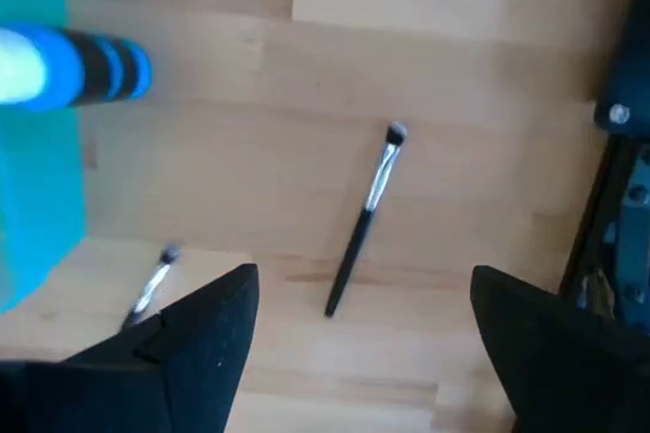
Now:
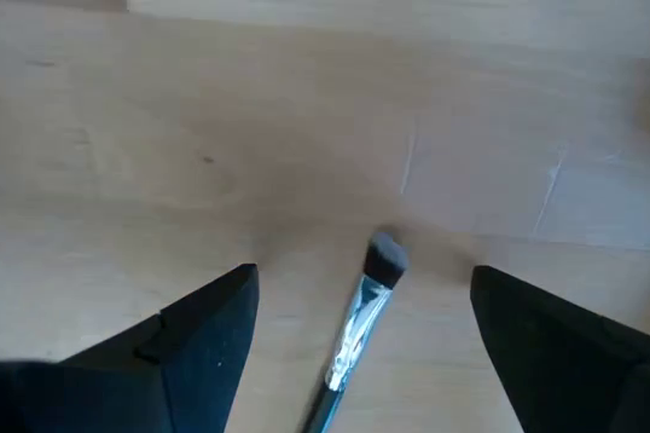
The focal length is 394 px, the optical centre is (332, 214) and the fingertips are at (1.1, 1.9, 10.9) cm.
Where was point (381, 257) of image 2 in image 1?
[394, 132]
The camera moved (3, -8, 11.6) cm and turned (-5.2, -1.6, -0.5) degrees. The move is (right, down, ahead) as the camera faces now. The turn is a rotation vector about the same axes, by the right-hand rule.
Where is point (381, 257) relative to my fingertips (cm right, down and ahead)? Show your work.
In image 1: (394, 132)
Lens distortion: small
Without the rotation = (394, 132) rotated by (5.2, 1.6, 0.5) degrees = (408, 94)
Shift in y = 94 - 257 = -163 px
Pixels from centre = 94 - 214 = -120 px
Depth = (focal length · move down - pixels from centre · move ahead) / shift = (394 · (-8) - (-120) · 11.6) / (-163) = (-3152 - (-1392)) / (-163) = -1760 / (-163) = 10.8 cm
Right of the camera = (x - centre x) · depth / focal length = (381 - 332) · 10.8 / 394 = 1.3 cm
Down from the camera = (y - centre y) · depth / focal length = (257 - 214) · 10.8 / 394 = 1.2 cm
Offset = (right, down, depth) - fingertips = (1.3, 1.2, 10.8) - (1.1, 1.9, 10.9) = (0.2, -0.7, -0.1) cm
Between the fingers? yes
